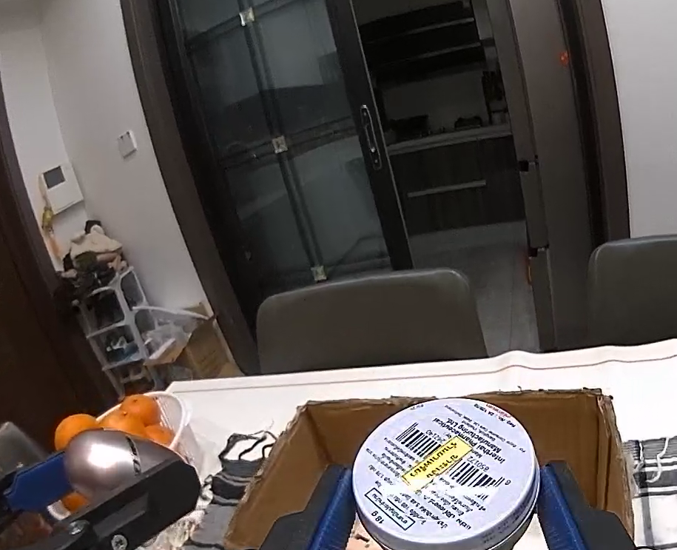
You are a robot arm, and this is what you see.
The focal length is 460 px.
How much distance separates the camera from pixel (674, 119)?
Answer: About 0.98 meters.
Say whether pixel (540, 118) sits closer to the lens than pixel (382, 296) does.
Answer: no
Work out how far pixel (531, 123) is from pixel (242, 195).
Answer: Just about 1.07 meters.
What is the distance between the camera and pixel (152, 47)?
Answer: Estimated at 1.52 meters.
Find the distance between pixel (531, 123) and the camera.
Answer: 1.37 meters, roughly.
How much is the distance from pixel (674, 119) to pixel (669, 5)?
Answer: Close to 0.35 meters.
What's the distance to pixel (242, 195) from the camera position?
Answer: Roughly 1.72 meters.
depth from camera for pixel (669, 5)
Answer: Approximately 0.86 meters.
